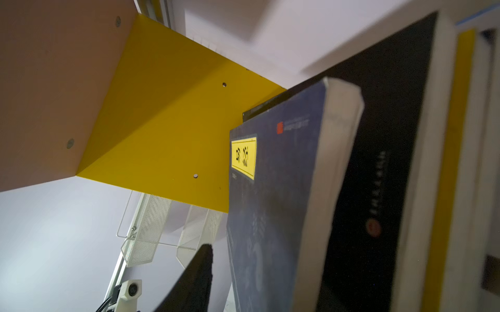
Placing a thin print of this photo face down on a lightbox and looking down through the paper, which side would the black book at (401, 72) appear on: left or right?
left
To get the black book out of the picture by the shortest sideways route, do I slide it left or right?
right
